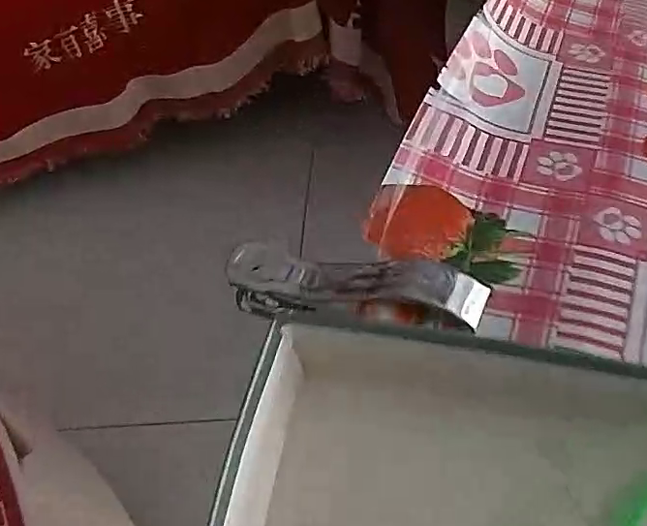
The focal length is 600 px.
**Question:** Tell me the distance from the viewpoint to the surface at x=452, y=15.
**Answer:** Maybe 64.4 centimeters.

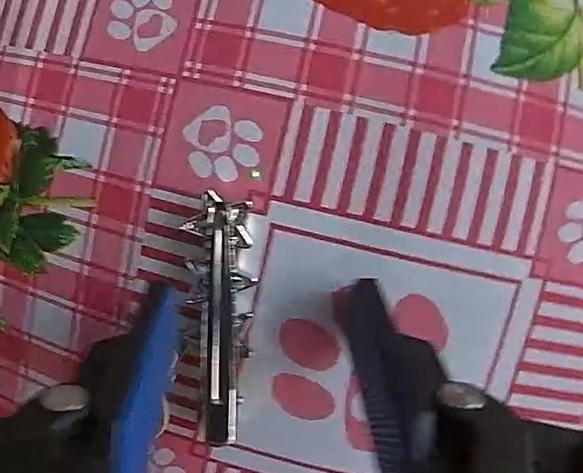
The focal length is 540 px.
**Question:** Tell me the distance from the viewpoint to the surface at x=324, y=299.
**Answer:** Maybe 13.3 centimeters.

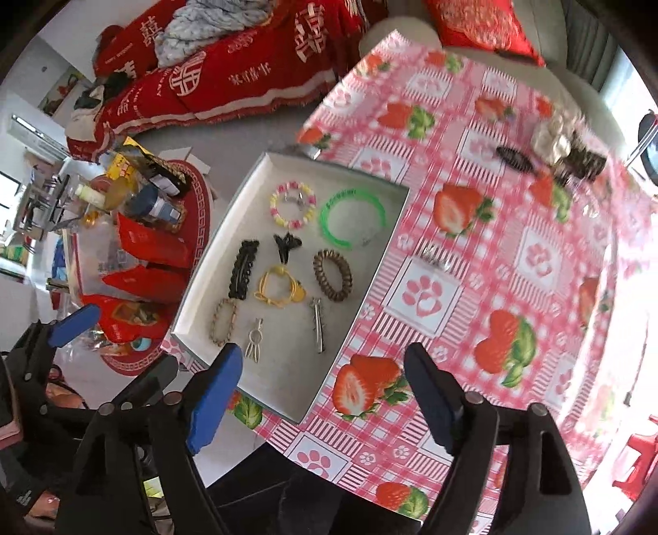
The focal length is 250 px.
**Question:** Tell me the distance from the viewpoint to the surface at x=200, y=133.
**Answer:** Maybe 122.2 centimeters.

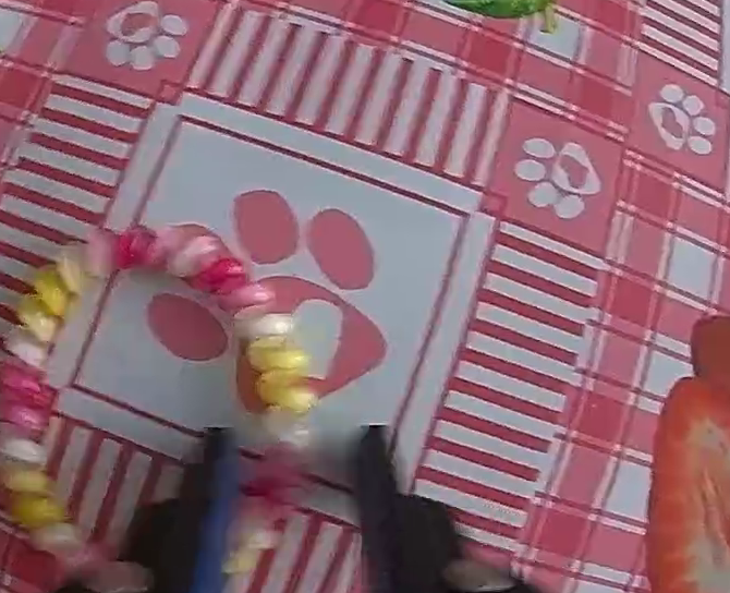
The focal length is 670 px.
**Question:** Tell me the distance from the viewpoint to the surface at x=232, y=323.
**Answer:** Maybe 13.2 centimeters.

